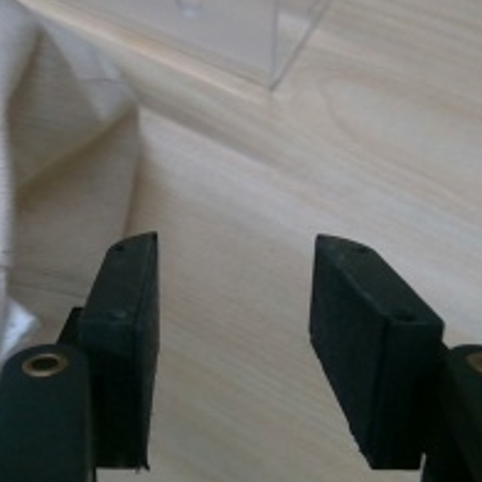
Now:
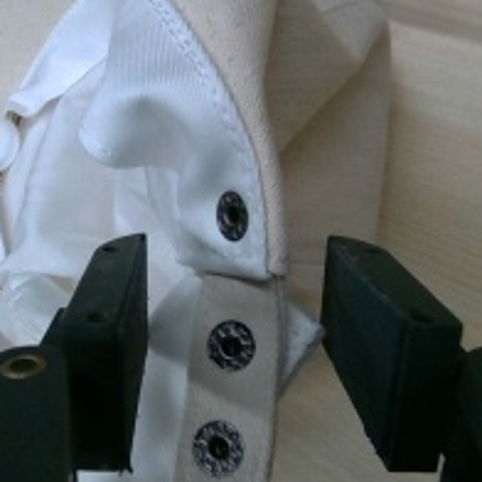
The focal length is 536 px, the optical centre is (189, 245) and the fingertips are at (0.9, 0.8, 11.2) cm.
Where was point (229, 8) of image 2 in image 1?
out of view
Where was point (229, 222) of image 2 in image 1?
out of view
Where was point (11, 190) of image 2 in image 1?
out of view
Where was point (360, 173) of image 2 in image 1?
[103, 220]
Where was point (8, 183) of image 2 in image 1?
out of view
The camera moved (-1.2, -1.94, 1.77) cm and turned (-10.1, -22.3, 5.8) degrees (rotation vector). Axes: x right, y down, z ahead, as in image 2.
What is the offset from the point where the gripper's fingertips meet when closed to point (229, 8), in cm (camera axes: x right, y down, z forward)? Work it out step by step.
Same point in image 1: out of view, so can't triangulate
Depth ~ 8.7 cm
Right of the camera = (x - centre x) * depth / focal length = (229 - 189) * 8.7 / 536 = 0.6 cm
Down from the camera = (y - centre y) * depth / focal length = (8 - 245) * 8.7 / 536 = -3.8 cm
From the fingertips = (right, down, depth) - fingertips = (0.6, -3.8, 8.7) - (0.9, 0.8, 11.2) = (-0.3, -4.6, -2.5) cm
Between the fingers? no
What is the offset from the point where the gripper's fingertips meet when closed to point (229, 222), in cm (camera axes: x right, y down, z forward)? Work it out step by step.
Same point in image 1: out of view, so can't triangulate
Depth ~ 8.9 cm
Right of the camera = (x - centre x) * depth / focal length = (229 - 189) * 8.9 / 536 = 0.7 cm
Down from the camera = (y - centre y) * depth / focal length = (222 - 245) * 8.9 / 536 = -0.4 cm
From the fingertips = (right, down, depth) - fingertips = (0.7, -0.4, 8.9) - (0.9, 0.8, 11.2) = (-0.2, -1.2, -2.3) cm
Between the fingers? no
